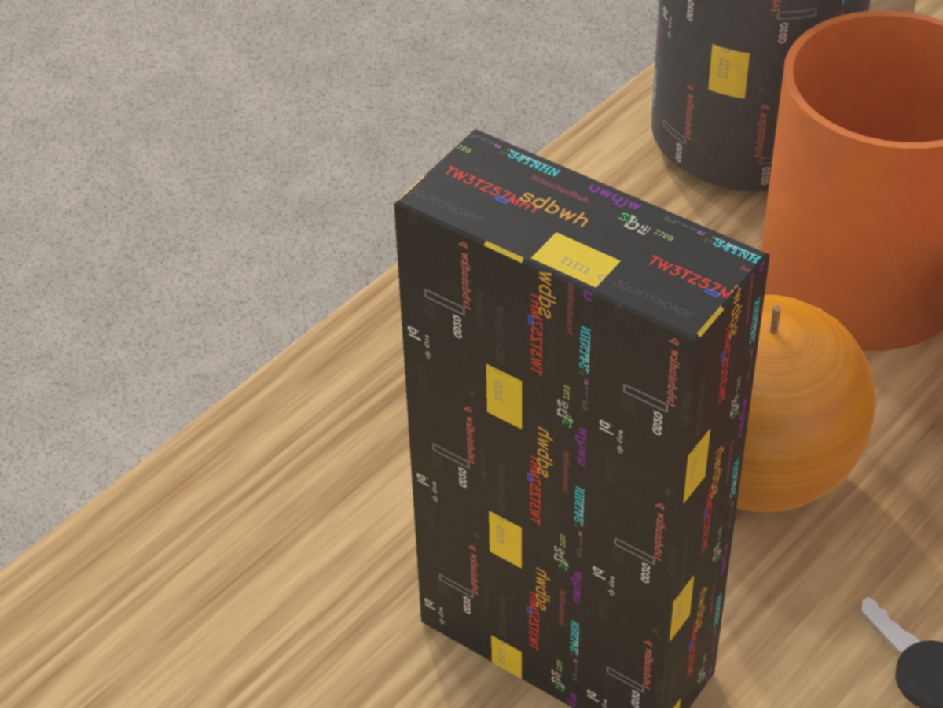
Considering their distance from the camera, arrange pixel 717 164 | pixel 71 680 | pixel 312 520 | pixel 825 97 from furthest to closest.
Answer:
pixel 717 164, pixel 825 97, pixel 312 520, pixel 71 680

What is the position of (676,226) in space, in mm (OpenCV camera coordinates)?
(50, -31, 449)

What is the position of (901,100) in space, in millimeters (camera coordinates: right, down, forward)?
(157, -92, 672)

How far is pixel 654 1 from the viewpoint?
2.33 meters

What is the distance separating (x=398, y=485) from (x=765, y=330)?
0.14 metres

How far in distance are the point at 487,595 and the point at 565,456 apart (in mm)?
84

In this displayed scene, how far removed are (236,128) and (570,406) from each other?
68.87 inches

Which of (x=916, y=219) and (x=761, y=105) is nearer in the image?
(x=916, y=219)

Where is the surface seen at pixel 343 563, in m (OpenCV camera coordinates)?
(-0.042, 0.068, 0.602)

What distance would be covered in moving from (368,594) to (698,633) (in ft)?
0.38

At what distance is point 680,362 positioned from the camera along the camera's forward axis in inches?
16.95

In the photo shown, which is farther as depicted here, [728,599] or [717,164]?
[717,164]

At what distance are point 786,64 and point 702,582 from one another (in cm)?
20.4

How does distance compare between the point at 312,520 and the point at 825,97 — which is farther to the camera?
the point at 825,97

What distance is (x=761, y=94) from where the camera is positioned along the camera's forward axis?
0.69 m

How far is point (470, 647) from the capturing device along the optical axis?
0.57 metres

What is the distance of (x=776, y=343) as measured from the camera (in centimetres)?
57.6

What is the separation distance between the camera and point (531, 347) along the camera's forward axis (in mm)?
461

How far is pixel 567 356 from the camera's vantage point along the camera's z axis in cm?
45.5

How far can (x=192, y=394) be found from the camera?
187.1 cm

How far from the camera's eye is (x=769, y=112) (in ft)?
2.27

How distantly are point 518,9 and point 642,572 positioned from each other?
6.215 ft

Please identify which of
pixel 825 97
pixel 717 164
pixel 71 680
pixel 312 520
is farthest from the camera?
pixel 717 164
